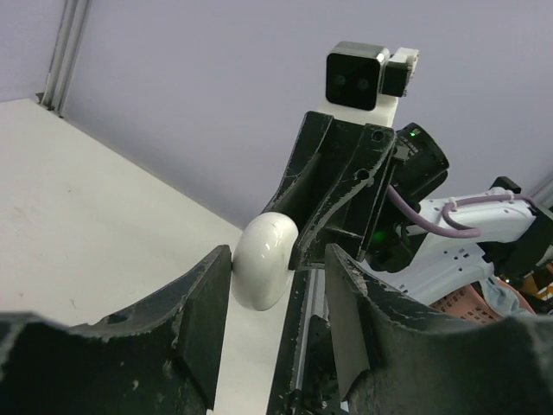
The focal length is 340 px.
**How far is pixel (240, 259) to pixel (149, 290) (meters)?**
0.437m

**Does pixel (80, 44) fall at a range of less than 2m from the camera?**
yes

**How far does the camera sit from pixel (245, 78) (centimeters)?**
71.2cm

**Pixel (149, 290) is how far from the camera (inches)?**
20.8in

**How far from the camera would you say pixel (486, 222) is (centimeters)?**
41.4cm

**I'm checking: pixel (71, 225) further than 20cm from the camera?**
yes

